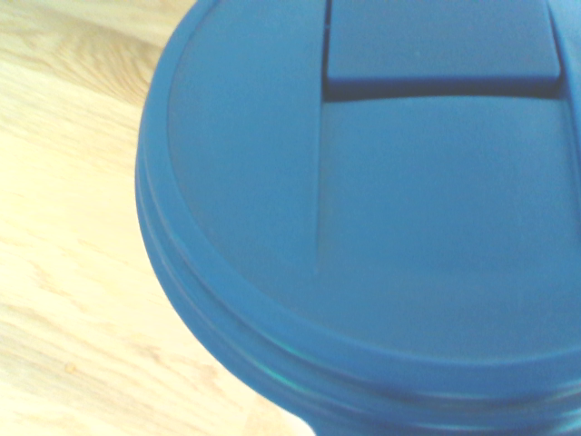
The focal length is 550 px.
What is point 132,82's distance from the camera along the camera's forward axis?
1.327ft

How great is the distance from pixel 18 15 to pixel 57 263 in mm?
191

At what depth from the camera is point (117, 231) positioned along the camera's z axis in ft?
1.225

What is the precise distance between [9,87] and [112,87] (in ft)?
0.233

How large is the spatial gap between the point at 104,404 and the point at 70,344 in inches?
1.73

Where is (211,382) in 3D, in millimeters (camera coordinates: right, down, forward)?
(-51, 107, 350)

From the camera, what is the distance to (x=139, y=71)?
1.335ft

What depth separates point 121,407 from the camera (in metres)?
0.343

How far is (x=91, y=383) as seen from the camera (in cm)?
34.6

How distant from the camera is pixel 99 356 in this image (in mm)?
351

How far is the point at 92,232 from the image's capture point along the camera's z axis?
37.2 centimetres

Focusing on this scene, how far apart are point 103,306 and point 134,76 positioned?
0.167m

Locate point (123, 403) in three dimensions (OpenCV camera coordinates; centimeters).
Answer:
(-10.4, 11.8, 34.4)

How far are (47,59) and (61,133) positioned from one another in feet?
0.194

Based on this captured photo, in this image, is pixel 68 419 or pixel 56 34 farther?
pixel 56 34

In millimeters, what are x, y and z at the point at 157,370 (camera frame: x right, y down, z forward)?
(-85, 99, 350)

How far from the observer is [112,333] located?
0.355 m

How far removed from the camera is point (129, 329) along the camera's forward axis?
356 millimetres

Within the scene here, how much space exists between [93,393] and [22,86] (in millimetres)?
220
